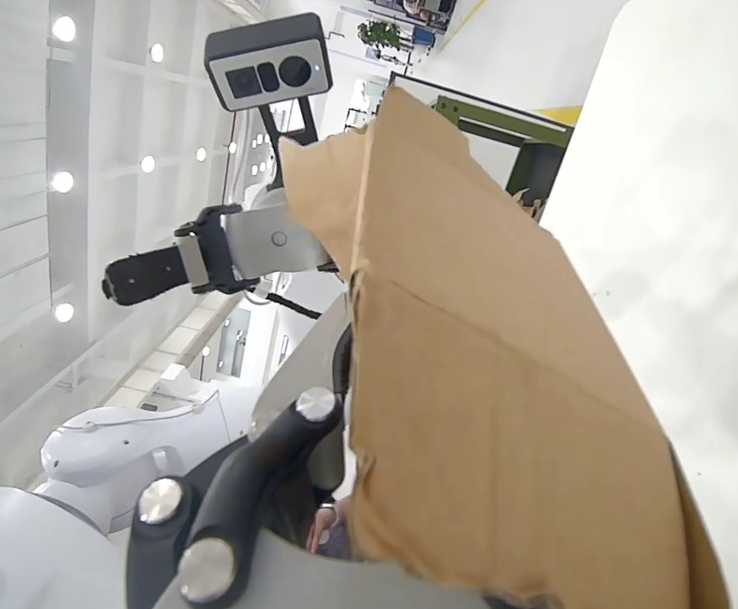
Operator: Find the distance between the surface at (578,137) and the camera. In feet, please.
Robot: 1.8 ft
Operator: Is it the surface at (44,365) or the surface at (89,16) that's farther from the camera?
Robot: the surface at (44,365)
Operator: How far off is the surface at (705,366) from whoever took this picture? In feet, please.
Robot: 1.0 ft
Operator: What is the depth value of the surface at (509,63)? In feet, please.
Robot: 8.7 ft
